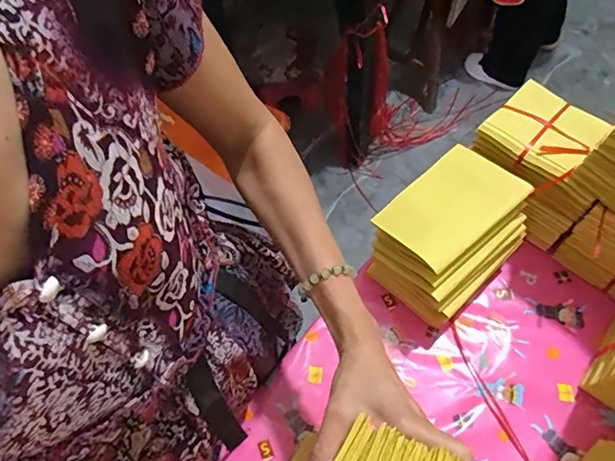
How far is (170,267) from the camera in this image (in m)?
0.296

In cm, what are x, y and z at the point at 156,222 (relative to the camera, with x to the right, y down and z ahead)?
(-8.7, -0.4, 27.0)

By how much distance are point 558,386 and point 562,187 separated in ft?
0.816

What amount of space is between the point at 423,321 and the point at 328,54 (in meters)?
1.252

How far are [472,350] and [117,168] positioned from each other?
20.24 inches

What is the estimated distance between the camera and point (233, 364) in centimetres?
45.7

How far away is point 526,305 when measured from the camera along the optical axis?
2.069 feet

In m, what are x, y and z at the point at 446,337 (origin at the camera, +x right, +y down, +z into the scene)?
(0.184, 0.141, 0.615)

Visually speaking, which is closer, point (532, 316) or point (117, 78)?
point (117, 78)

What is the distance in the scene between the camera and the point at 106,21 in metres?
0.232

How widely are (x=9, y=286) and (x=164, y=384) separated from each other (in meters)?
0.154

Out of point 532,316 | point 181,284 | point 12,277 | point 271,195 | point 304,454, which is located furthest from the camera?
point 532,316

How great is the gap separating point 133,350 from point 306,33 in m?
1.543

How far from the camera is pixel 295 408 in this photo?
58.8 cm

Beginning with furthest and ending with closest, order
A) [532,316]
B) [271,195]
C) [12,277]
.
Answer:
1. [532,316]
2. [271,195]
3. [12,277]

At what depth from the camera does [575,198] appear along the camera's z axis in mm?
554

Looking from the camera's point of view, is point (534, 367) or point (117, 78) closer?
point (117, 78)

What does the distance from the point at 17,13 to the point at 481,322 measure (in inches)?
23.54

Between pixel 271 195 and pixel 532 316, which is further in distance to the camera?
pixel 532 316

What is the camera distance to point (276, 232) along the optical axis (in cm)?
42.7

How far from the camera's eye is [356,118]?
5.005 ft

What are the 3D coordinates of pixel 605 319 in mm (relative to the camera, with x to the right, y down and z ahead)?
(395, 118, 617)

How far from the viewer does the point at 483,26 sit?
1714 mm
